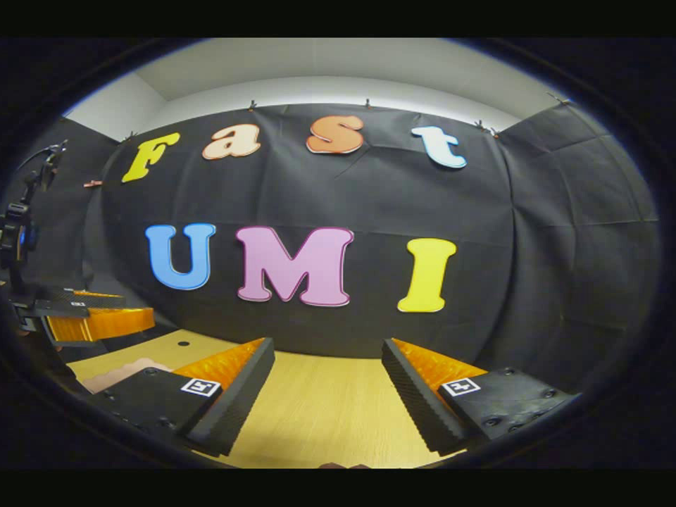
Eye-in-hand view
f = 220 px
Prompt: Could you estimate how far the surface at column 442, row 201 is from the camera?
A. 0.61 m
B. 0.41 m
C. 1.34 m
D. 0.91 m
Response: A.

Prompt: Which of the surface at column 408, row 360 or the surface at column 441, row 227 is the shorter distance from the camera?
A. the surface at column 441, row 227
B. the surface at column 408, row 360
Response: B.

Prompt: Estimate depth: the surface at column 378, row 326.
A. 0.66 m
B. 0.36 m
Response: A.

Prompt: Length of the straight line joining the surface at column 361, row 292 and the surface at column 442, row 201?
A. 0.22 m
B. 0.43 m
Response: B.

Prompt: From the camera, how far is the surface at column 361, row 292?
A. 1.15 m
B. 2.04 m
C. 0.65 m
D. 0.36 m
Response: C.

